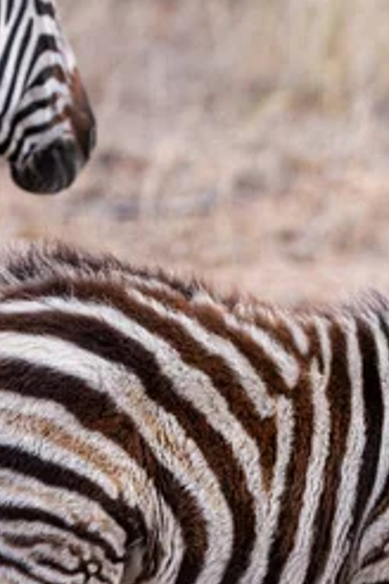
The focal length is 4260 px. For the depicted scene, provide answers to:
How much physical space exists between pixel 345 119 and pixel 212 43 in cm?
448

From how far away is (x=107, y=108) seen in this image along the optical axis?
29.8m

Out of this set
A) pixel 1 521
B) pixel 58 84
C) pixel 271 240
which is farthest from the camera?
pixel 271 240

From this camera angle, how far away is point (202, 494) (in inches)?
385

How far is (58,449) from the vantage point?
31.0 feet

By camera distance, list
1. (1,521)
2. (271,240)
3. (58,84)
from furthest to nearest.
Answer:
(271,240), (58,84), (1,521)

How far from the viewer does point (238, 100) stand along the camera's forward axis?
30.7 meters

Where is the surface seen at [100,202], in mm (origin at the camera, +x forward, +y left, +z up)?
(26544, 584, 554)

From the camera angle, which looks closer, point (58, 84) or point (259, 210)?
point (58, 84)

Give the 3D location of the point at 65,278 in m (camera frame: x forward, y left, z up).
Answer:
(9.99, 0.30, 0.03)

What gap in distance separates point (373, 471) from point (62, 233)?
586 inches

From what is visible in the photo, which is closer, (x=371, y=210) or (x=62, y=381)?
(x=62, y=381)

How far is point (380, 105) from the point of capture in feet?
101

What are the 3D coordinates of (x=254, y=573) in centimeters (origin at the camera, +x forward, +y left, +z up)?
(997, -14, -66)

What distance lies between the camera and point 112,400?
9.63 metres

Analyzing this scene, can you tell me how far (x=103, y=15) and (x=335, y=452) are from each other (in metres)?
22.8

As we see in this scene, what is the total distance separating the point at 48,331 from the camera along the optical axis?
966 cm

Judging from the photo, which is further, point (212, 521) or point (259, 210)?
point (259, 210)

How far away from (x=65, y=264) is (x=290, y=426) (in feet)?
2.19

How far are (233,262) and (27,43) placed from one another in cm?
1052

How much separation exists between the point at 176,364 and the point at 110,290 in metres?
0.25

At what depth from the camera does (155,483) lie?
9.70 meters

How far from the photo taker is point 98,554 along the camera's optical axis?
9.54 m
